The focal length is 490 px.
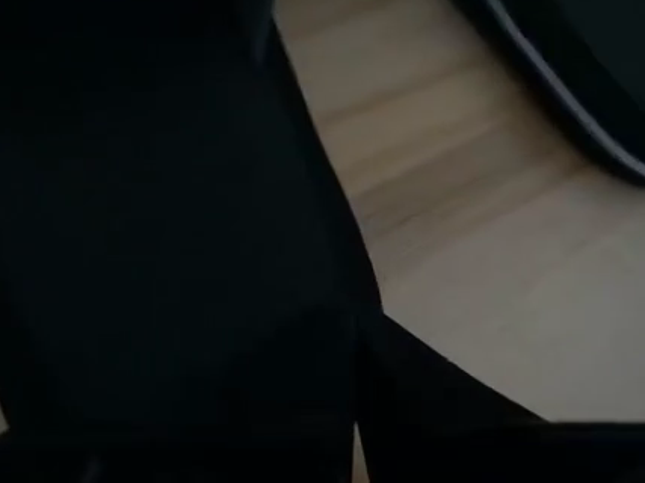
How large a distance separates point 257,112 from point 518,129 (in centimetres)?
7.7

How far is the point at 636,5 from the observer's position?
0.527ft

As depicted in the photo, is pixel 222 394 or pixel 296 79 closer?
pixel 222 394

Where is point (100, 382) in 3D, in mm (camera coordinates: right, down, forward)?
(-46, 29, 99)

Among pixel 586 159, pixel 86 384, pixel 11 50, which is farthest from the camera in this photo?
pixel 586 159

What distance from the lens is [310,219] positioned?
12.3 centimetres

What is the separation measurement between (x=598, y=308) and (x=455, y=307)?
4.1 centimetres

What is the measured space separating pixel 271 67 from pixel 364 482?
0.108 meters

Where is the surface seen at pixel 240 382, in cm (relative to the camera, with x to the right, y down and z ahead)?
(-1.8, 3.0, 10.5)

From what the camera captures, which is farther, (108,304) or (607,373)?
(607,373)

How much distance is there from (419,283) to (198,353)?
0.057 metres

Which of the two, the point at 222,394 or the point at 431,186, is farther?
the point at 431,186

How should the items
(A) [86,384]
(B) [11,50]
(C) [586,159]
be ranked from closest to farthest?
(A) [86,384]
(B) [11,50]
(C) [586,159]

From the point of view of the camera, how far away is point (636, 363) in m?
0.130

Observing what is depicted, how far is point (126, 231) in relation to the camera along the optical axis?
0.368ft

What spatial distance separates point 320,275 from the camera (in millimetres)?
119

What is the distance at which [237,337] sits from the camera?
10.9 cm

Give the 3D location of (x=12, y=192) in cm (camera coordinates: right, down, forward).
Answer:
(-7.1, -1.1, 10.9)

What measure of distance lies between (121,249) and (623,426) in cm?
10.2

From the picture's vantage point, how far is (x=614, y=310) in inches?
5.27

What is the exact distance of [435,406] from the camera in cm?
6.2

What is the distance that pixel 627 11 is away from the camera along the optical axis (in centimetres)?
15.9

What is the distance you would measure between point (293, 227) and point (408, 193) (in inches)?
1.32
